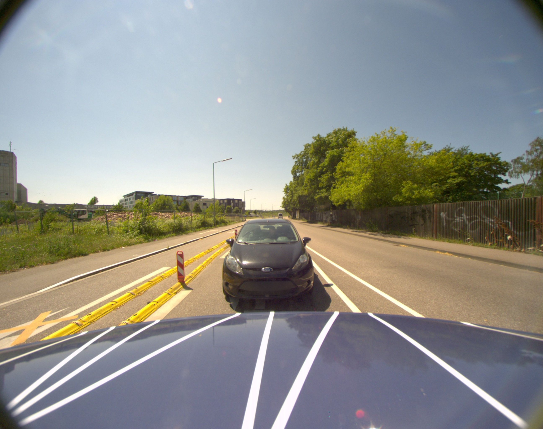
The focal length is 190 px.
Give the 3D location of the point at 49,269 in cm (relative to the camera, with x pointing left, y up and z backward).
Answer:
(714, -170, -610)

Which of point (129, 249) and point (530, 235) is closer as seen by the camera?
point (530, 235)

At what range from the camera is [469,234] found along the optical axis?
9090 mm

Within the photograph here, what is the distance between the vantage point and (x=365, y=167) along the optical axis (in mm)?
14149

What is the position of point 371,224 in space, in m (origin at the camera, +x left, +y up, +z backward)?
(-8.79, -0.72, -16.94)

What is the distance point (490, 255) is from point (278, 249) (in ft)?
29.2

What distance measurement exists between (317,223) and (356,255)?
23.1 metres

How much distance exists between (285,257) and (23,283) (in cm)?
683

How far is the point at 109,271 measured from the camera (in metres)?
5.91

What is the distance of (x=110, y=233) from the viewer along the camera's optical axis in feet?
41.6

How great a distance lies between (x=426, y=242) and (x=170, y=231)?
669 inches

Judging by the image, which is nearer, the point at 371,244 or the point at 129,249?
the point at 129,249

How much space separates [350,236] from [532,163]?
64945 mm

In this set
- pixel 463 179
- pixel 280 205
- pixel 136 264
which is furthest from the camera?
pixel 280 205

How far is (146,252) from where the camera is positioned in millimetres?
8863

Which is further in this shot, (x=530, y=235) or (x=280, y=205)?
(x=280, y=205)

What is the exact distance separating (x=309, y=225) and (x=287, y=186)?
1494 inches

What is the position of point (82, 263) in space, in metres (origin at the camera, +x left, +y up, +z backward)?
(6.79, -1.68, -6.80)

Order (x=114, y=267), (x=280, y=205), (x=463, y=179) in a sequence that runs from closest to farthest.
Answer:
(x=114, y=267), (x=463, y=179), (x=280, y=205)

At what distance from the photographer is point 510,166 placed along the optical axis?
50.0m

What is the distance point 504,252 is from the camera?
7567 millimetres

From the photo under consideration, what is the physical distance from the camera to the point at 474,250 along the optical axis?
8.22 meters

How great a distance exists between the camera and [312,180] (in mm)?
24095
